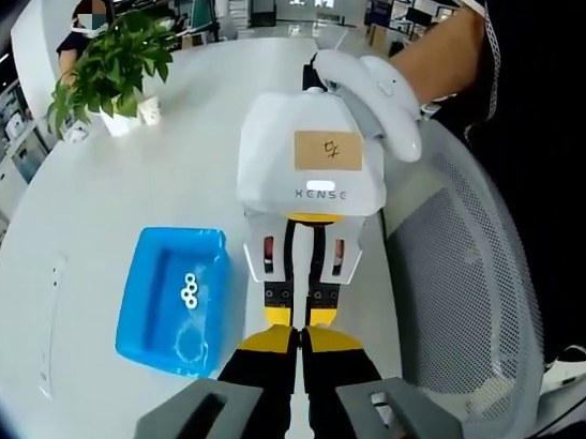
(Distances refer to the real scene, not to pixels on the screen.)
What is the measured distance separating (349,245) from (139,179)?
425 millimetres

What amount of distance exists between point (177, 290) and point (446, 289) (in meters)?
0.346

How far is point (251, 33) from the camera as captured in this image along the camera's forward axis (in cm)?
294.3

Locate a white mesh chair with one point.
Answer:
(476,287)

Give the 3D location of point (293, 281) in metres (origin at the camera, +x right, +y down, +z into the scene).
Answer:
(0.000, 0.045, 0.163)

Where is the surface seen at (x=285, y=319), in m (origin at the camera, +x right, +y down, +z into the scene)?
(-0.006, 0.077, 0.162)

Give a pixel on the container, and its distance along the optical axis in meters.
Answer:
(169, 336), 0.222 meters

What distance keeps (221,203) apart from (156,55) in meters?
0.415

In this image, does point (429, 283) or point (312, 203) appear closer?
point (312, 203)

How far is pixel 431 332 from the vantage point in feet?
0.726

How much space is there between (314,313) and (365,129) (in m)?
0.134

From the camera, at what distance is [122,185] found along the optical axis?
366 millimetres

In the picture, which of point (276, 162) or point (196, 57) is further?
point (196, 57)

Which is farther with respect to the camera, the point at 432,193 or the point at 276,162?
the point at 432,193

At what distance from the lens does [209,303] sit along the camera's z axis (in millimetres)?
211

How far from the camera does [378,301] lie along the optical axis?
10.30 inches

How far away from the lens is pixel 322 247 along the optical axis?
0.516 feet

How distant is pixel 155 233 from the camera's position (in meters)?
0.257

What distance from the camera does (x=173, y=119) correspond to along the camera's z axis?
1.657 ft
